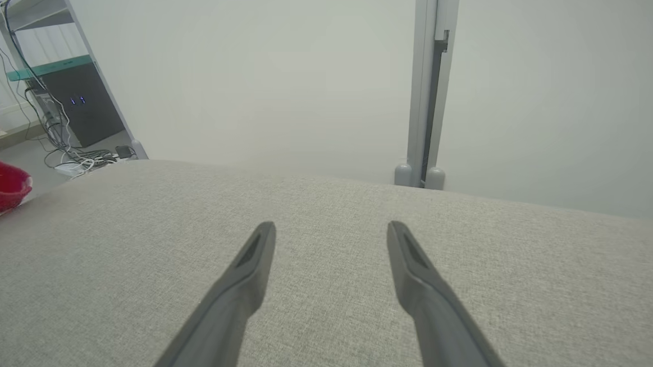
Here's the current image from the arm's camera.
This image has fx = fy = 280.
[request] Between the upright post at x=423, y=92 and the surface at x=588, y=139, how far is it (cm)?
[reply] 30.2 cm
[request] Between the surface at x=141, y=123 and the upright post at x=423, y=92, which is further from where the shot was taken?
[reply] the surface at x=141, y=123
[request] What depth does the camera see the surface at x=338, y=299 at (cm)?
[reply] 19.3 cm
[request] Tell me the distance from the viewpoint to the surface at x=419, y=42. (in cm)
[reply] 53.1 cm
